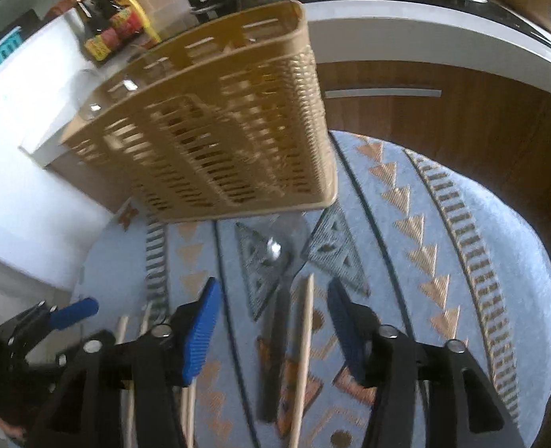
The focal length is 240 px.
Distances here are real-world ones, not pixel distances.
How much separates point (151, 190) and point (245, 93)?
0.131 metres

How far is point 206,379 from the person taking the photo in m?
0.166

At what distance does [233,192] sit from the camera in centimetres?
18.6

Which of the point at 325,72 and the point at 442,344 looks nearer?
the point at 442,344

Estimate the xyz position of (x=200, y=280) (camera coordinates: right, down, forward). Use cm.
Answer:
(-6.6, 5.0, 20.5)

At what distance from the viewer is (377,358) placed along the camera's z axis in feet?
0.202

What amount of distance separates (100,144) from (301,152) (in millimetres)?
133

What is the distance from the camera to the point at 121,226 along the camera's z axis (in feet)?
0.879

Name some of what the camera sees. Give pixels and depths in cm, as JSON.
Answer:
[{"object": "dark-handled metal spoon", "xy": [274, 253], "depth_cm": 19.6}, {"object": "wooden chopstick", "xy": [304, 348], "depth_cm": 15.8}]

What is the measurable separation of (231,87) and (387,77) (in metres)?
0.207

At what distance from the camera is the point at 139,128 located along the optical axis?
0.117 metres

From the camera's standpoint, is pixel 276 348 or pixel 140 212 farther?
pixel 140 212

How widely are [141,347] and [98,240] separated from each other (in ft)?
0.962

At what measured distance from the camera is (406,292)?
0.505 ft

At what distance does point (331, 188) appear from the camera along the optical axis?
19.5cm

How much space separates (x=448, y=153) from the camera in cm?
29.7

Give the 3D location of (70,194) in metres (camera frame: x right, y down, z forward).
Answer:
(-0.530, -0.078, 0.463)

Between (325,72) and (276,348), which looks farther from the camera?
(325,72)
